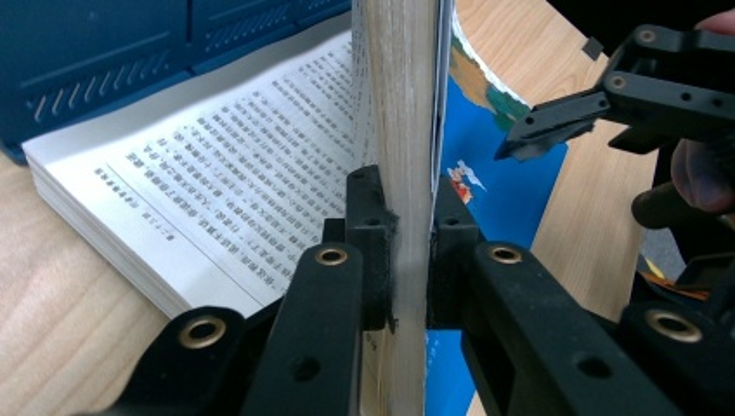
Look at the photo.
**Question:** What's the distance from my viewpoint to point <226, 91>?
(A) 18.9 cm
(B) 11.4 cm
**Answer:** A

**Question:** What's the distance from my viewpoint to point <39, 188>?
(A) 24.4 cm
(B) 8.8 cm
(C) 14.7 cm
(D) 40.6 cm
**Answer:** C

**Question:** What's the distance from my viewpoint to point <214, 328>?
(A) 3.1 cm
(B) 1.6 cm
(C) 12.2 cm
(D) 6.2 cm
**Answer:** D

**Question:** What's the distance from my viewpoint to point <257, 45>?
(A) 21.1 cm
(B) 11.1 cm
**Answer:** A

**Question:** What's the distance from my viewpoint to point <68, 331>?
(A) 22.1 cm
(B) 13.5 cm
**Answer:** B

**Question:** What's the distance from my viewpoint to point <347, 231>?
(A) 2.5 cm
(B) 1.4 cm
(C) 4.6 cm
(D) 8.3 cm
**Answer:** D

